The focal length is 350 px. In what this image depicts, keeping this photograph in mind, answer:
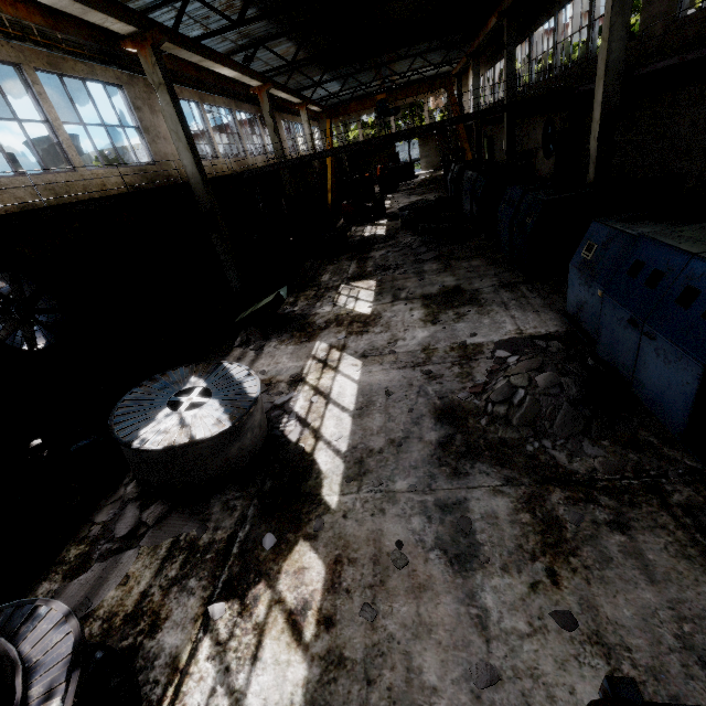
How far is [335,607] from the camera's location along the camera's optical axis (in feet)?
11.0

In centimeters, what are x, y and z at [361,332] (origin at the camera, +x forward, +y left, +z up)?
(837, -20, 48)

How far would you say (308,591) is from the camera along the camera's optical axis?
3523 millimetres

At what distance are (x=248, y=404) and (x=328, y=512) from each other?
6.14 feet

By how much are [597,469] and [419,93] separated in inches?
1159

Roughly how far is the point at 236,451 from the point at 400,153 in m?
71.3

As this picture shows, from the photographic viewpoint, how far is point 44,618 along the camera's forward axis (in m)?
2.94

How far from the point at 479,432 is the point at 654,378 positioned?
2208 mm

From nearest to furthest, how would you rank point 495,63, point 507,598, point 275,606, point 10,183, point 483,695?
point 483,695
point 507,598
point 275,606
point 10,183
point 495,63

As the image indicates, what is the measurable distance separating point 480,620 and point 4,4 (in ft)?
54.3

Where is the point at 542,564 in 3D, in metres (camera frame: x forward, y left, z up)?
(3.29, -1.76, -1.97)

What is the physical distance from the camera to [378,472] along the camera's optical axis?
463cm

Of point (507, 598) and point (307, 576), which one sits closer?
point (507, 598)

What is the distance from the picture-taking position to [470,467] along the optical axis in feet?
14.4

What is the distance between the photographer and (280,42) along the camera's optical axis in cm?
1886

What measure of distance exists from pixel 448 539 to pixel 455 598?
552 millimetres

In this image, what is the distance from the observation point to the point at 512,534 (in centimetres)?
358

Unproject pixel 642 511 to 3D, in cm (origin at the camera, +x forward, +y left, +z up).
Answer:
(350, -287, -157)

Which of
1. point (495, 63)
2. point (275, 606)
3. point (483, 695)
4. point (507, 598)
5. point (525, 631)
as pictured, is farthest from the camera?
point (495, 63)

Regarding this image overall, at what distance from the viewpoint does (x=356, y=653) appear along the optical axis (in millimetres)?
3002

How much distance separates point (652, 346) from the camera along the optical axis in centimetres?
435

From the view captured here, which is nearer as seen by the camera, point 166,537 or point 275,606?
point 275,606
